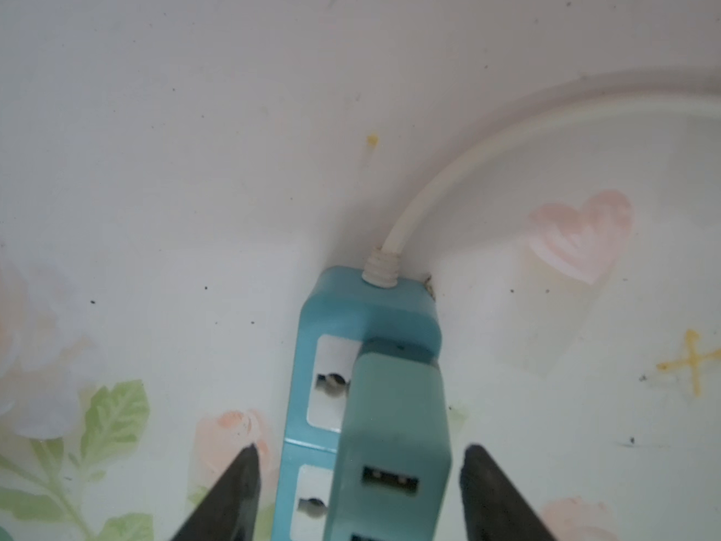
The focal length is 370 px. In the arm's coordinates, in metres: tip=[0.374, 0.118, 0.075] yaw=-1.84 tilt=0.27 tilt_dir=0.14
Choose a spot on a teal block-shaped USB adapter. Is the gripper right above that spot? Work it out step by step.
Teal block-shaped USB adapter: at (391, 455)
Spot straight below the gripper: (363, 461)
Error right in the picture ≈ 0.008 m
Error up in the picture ≈ 0.010 m
Picture right, in the arm's axes = (cos(yaw), sin(yaw)) = (cos(-1.84), sin(-1.84)) = (-0.266, -0.964)
Picture up, in the arm's axes = (-sin(yaw), cos(yaw)) = (0.964, -0.266)
Move = error right × picture right + error up × picture up = 0.008 × (-0.266, -0.964) + 0.010 × (0.964, -0.266) = (0.008, -0.010) m
Target = tip + move = (0.374, 0.118) + (0.008, -0.010) = (0.382, 0.108) m
Length of the move = √(0.008² + (-0.010)²) = 0.013 m
Lined up (within 0.02 m)? 0.013 < 0.02, so yes
